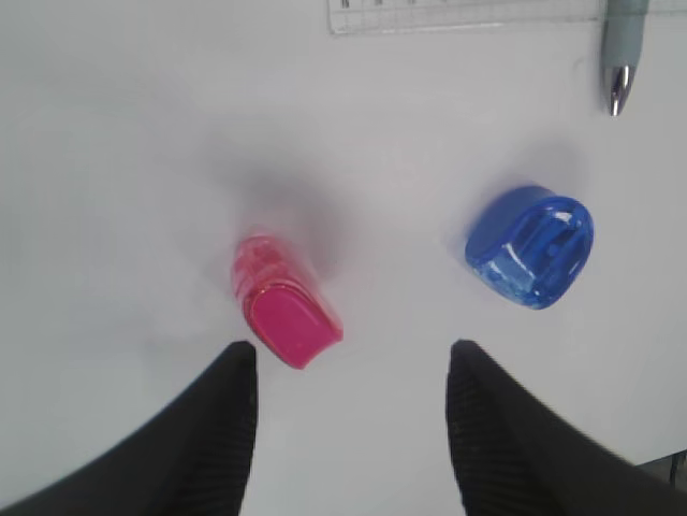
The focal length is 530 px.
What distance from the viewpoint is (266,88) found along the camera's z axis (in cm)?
15.7

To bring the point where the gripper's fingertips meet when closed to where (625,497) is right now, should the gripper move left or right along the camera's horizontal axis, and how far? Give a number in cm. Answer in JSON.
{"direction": "right", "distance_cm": 3.1}

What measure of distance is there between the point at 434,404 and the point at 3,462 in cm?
15.2

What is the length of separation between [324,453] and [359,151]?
0.385 feet

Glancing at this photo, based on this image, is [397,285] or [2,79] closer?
[2,79]

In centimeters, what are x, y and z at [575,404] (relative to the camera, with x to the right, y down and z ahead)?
(10.0, 7.1, 23.0)

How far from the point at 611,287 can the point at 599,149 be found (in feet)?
0.190

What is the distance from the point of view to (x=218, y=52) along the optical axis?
15.1cm

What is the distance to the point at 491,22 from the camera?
16.6 cm

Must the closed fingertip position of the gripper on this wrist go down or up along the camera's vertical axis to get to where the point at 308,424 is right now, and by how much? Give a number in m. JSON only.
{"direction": "down", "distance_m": 0.037}

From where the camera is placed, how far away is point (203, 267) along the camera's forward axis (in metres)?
0.169

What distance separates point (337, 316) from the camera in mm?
187

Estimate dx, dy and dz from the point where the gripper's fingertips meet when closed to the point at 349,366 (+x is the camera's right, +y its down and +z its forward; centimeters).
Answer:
(-0.1, 1.5, 7.5)

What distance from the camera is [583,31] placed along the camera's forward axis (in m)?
0.175

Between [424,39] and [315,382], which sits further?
[315,382]

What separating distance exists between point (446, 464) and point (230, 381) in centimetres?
15.7

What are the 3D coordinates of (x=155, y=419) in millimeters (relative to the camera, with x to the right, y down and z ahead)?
(-31, 29, 86)

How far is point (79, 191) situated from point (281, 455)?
0.119m

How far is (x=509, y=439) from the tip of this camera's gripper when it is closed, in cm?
4.6

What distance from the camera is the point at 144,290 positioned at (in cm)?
16.7

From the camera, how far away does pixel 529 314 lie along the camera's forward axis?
20.8 centimetres

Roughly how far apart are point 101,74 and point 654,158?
0.621ft

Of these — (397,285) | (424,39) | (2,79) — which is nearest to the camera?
(2,79)

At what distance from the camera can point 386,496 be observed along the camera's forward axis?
22.1cm

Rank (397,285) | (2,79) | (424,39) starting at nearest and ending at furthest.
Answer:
1. (2,79)
2. (424,39)
3. (397,285)

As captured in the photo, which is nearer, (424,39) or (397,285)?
(424,39)

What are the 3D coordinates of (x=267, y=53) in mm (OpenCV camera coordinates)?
(-22, -54, 154)
